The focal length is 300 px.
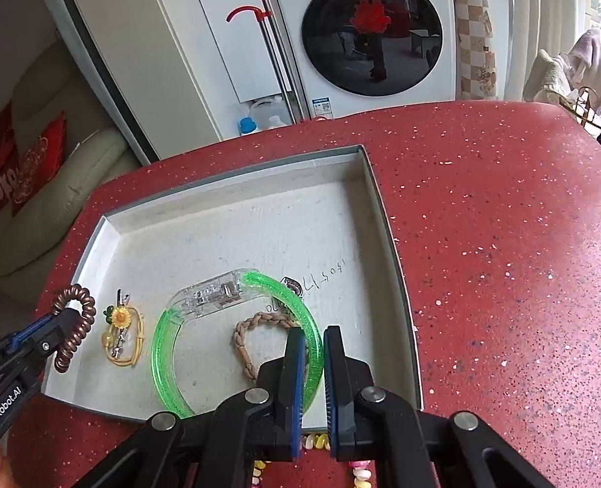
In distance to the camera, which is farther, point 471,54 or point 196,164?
point 471,54

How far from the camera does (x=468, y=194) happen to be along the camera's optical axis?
0.755 ft

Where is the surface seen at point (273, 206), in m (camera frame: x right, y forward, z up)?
(-0.025, 0.272, 0.034)

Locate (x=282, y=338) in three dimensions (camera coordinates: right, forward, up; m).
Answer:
(-0.012, 0.190, -0.061)

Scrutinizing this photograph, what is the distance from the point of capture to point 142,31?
61.7cm

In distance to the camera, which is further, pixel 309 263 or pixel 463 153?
pixel 463 153

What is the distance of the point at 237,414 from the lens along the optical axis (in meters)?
0.064

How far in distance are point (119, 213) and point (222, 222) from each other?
0.435 ft

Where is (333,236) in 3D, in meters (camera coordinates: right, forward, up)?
(0.025, 0.232, 0.006)

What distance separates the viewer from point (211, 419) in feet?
0.202

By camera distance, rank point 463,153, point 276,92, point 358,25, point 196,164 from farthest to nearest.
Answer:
point 276,92, point 358,25, point 196,164, point 463,153

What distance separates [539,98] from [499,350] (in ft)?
2.220

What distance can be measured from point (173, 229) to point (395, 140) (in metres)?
0.250

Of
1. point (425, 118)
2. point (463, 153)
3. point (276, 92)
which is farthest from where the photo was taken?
point (276, 92)

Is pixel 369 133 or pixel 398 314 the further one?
pixel 369 133

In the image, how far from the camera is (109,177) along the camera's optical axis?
862 millimetres

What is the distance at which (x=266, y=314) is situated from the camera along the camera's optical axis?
194 mm

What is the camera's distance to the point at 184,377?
0.613 feet

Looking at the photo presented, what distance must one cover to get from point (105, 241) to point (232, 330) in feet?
0.684

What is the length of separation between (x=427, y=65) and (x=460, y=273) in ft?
3.496

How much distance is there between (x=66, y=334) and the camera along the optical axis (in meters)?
0.147

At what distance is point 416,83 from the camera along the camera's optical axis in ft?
3.227

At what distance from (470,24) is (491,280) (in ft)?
3.818
